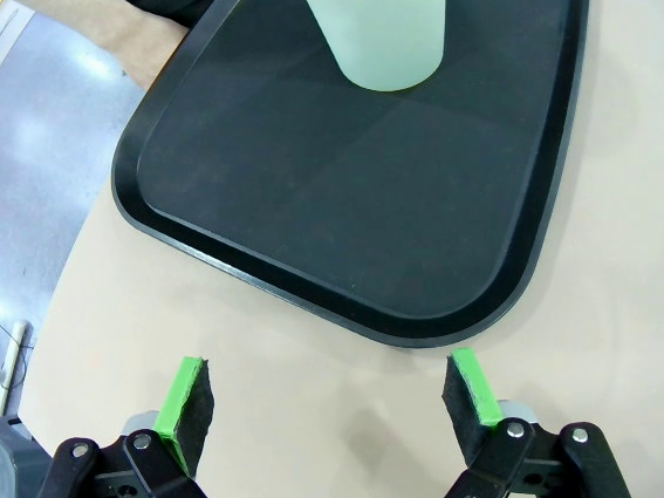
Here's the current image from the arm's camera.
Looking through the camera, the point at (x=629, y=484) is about 0.146 m away.
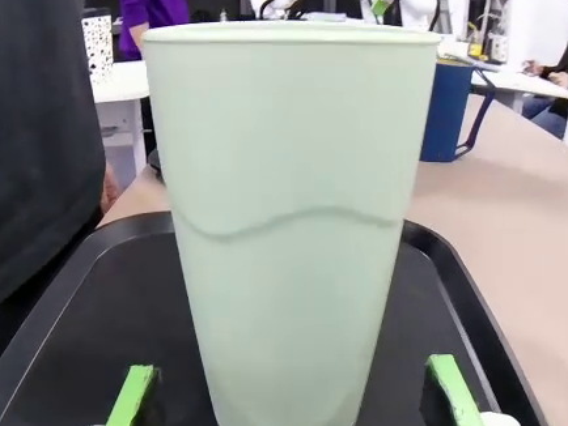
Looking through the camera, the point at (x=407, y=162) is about 0.125 m away.
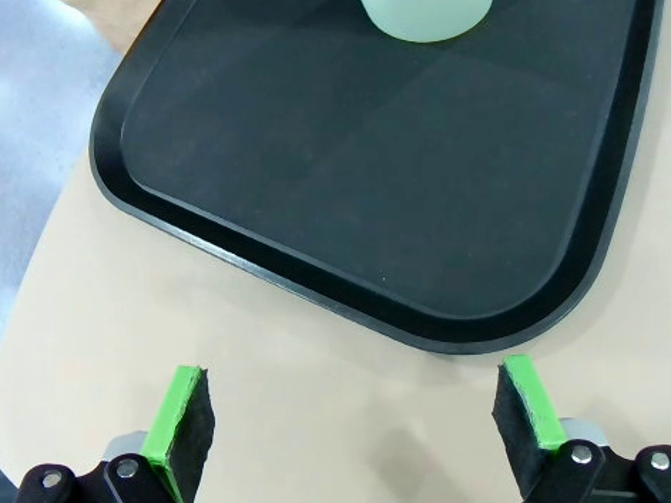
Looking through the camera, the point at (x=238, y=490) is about 0.202 m away.
